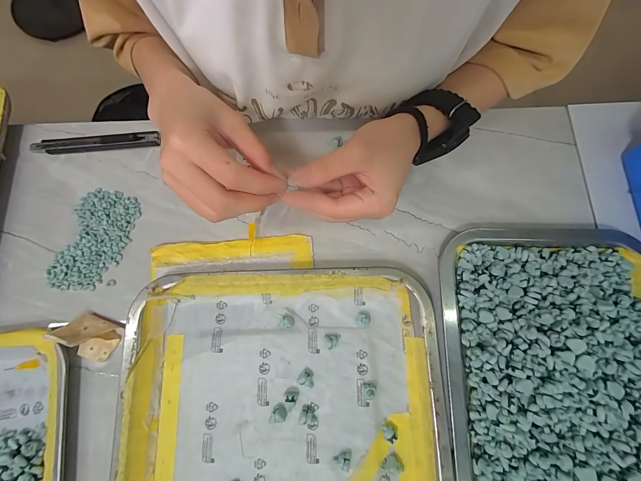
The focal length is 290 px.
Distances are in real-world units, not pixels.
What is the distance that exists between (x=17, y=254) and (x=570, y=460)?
1.689 ft

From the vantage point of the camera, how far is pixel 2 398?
0.264 metres

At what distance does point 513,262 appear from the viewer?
26.4cm

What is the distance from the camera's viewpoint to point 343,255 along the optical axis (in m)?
0.285

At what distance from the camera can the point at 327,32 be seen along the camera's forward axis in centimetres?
19.0

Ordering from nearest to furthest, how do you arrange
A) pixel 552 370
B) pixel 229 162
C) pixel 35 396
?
pixel 229 162
pixel 552 370
pixel 35 396

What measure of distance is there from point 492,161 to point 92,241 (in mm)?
416

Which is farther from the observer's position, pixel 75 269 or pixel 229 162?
pixel 75 269

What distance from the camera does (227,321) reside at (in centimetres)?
26.9

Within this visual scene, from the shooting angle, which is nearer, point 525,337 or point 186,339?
point 525,337

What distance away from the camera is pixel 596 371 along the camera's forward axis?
22.8 centimetres

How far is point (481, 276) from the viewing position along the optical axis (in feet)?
0.858

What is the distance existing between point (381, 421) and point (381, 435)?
0.036 feet

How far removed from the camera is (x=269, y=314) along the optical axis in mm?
269

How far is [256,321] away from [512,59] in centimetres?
33.0

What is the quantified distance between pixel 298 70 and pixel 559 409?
317 millimetres

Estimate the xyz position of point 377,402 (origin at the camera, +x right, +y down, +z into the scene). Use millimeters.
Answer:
(50, 143, 257)

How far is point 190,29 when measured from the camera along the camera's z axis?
221 millimetres

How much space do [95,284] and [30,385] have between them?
0.337ft

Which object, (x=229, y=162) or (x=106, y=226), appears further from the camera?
(x=106, y=226)

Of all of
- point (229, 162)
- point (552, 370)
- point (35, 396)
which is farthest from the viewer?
point (35, 396)

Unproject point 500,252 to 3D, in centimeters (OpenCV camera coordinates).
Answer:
(16.6, 1.2, 26.8)

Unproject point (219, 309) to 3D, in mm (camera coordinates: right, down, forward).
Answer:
(-94, 64, 271)
